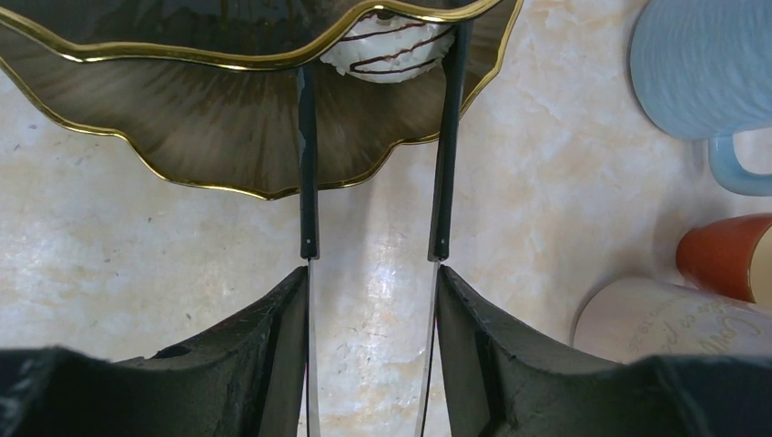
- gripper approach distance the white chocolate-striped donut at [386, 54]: 0.065 m
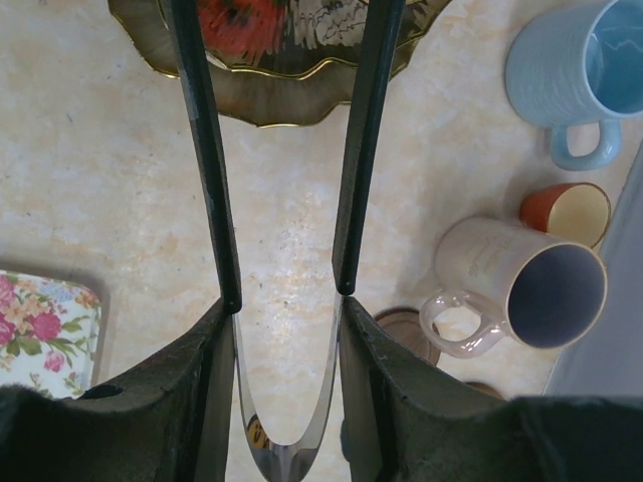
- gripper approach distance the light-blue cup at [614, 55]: 0.279 m
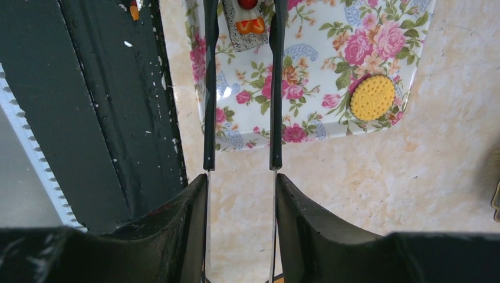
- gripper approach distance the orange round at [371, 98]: 0.122 m
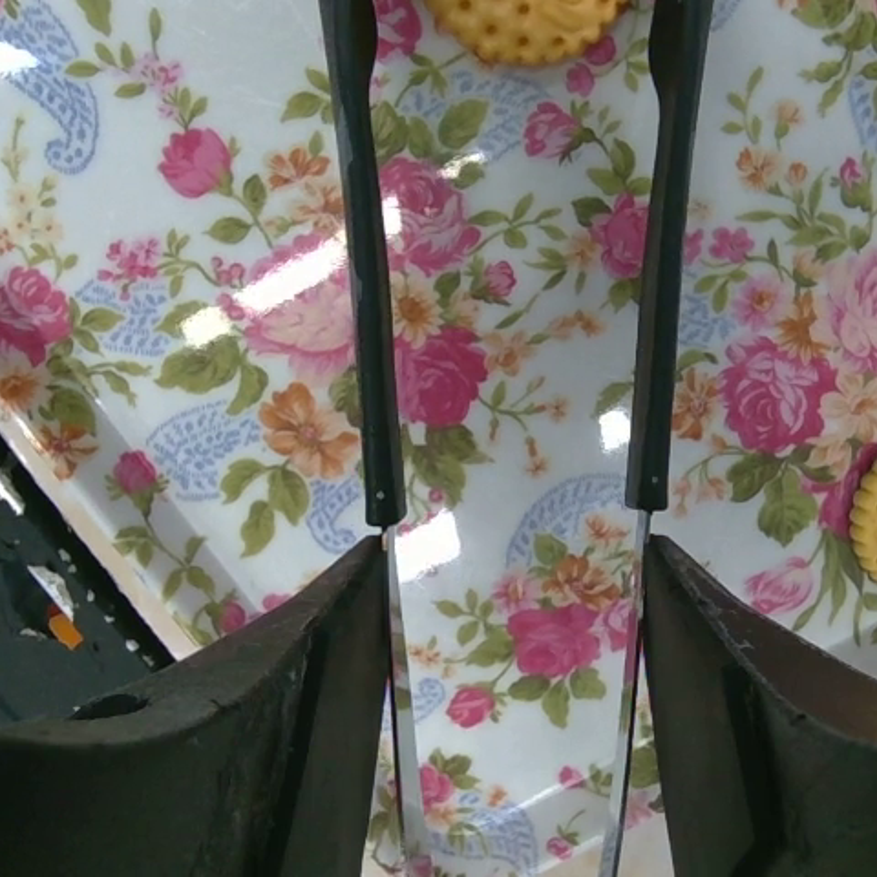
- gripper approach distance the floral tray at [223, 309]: 0.063 m
